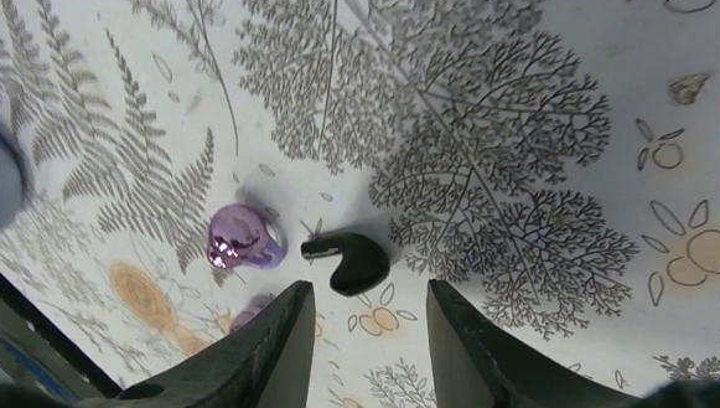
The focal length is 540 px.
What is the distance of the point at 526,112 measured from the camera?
0.117 metres

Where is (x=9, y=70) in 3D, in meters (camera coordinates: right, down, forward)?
(-0.132, -0.051, 0.206)

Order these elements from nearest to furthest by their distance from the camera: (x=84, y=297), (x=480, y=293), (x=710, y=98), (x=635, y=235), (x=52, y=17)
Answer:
(x=710, y=98) < (x=635, y=235) < (x=480, y=293) < (x=52, y=17) < (x=84, y=297)

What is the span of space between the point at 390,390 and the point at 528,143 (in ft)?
0.374

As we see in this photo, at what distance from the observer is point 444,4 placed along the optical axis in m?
0.114

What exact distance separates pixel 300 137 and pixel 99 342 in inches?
9.00

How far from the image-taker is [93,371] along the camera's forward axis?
1.145 feet

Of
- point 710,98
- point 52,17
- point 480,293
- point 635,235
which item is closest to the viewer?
point 710,98

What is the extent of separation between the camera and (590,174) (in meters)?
0.117

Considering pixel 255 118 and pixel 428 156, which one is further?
pixel 255 118

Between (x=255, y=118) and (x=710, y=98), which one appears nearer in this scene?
(x=710, y=98)

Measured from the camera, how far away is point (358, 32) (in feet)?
0.416

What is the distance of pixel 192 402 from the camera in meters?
0.066

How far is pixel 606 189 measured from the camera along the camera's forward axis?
0.382ft

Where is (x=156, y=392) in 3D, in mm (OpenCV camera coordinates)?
(-28, 26, 73)

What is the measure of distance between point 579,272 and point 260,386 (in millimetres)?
86

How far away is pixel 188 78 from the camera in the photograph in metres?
0.162

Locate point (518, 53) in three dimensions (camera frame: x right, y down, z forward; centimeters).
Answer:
(3.3, -3.1, 11.1)

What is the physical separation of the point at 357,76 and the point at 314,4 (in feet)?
0.063

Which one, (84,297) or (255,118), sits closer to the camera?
(255,118)

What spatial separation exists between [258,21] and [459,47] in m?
0.054

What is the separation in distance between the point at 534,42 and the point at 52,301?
306mm

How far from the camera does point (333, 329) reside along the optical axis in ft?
0.629
